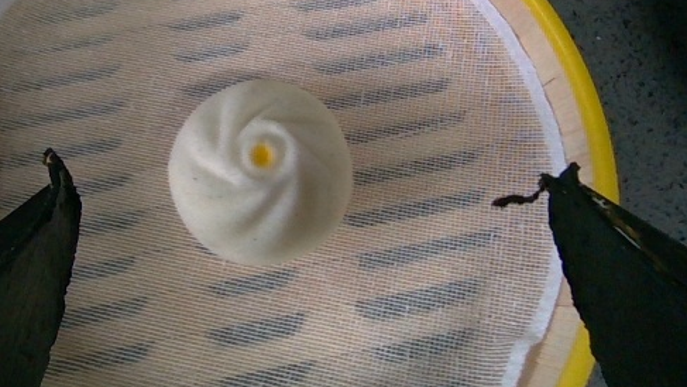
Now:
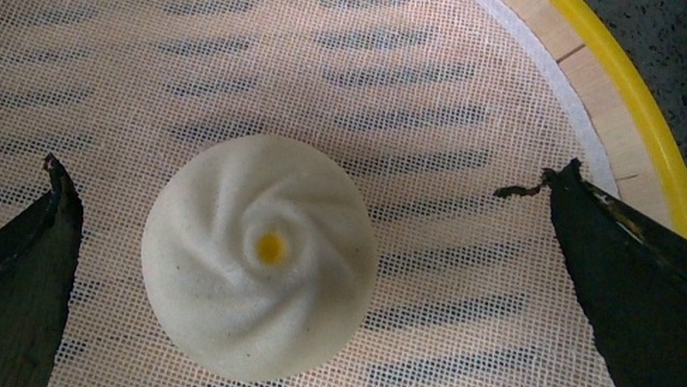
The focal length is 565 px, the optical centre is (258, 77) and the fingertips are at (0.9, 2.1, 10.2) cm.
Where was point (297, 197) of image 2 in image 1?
[280, 118]
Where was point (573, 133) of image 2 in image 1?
[508, 54]
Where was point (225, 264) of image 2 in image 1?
[228, 171]
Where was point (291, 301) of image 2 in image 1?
[281, 193]
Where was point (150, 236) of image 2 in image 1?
[173, 163]
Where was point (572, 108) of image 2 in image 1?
[504, 33]
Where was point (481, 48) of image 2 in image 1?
out of view
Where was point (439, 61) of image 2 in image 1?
[397, 11]
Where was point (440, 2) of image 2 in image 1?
out of view
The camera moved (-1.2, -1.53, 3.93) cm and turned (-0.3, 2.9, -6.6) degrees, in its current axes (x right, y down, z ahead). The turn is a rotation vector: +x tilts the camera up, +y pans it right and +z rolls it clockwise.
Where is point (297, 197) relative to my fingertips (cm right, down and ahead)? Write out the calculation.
In image 1: (280, 118)
Lens distortion: small
Without the rotation = (280, 118) rotated by (0.3, -2.9, 6.6) degrees = (247, 116)
Disparity in y = 116 − 197 = -81 px
Pixels from centre = 116 − 77 = 39 px
Depth = (focal length × move down − pixels from centre × move ahead) ÷ disparity = (565 × (-1.53) − 39 × 3.93) ÷ (-81) = (-864.45 − 153.27) ÷ (-81) = -1017.72 ÷ (-81) = 12.6 cm
Right of the camera = (x − centre x) × depth ÷ focal length = (297 − 258) × 12.6 ÷ 565 = 0.9 cm
Down from the camera = (y − centre y) × depth ÷ focal length = (197 − 77) × 12.6 ÷ 565 = 2.7 cm
Offset = (right, down, depth) − fingertips = (0.9, 2.7, 12.6) − (0.9, 2.1, 10.2) = (0.0, 0.6, 2.4) cm
Between the fingers? no
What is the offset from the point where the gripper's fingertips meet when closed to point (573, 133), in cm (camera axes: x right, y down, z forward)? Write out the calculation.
In image 1: (508, 54)
Lens distortion: small
Without the rotation = (508, 54) rotated by (0.3, -2.9, 6.6) degrees = (476, 78)
Disparity in x = 476 − 573 = -97 px
Pixels from centre = 476 − 258 = 218 px
Depth = (focal length × move right − pixels from centre × move ahead) ÷ disparity = (565 × (-1.2) − 218 × 3.93) ÷ (-97) = (-678 − 856.74) ÷ (-97) = -1534.74 ÷ (-97) = 15.8 cm
Right of the camera = (x − centre x) × depth ÷ focal length = (573 − 258) × 15.8 ÷ 565 = 8.8 cm
Down from the camera = (y − centre y) × depth ÷ focal length = (133 − 77) × 15.8 ÷ 565 = 1.6 cm
Offset = (right, down, depth) − fingertips = (8.8, 1.6, 15.8) − (0.9, 2.1, 10.2) = (7.9, -0.5, 5.6) cm
Between the fingers? no
